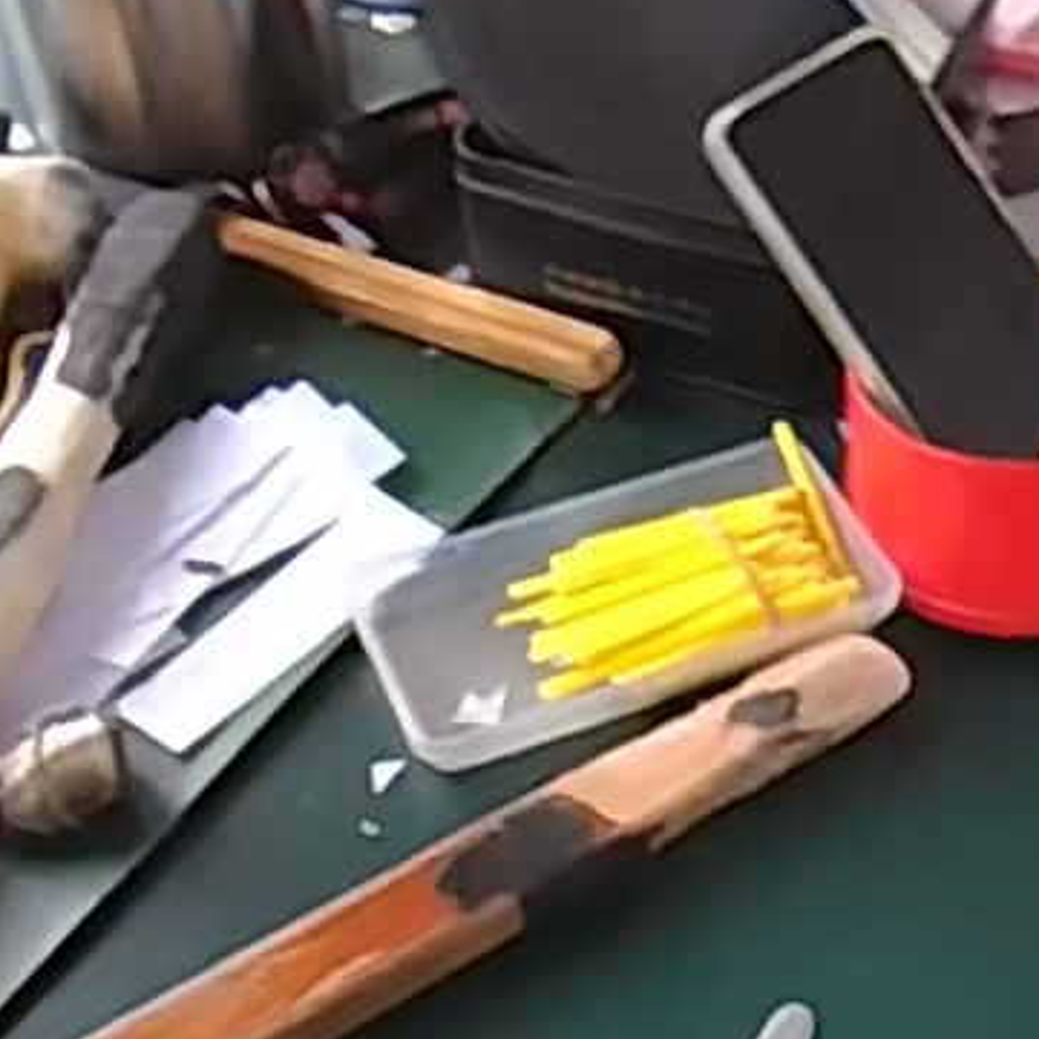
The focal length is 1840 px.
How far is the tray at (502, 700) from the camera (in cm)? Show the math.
Edge pixels: (382, 684), (853, 513)
Actual span ≈ 15.1 cm
Apparent span = √((853 − 382)² + (684 − 513)²) = 501 px
Depth = focal length × actual span ÷ apparent span = 1840 × 15.1 ÷ 501 = 55.5 cm
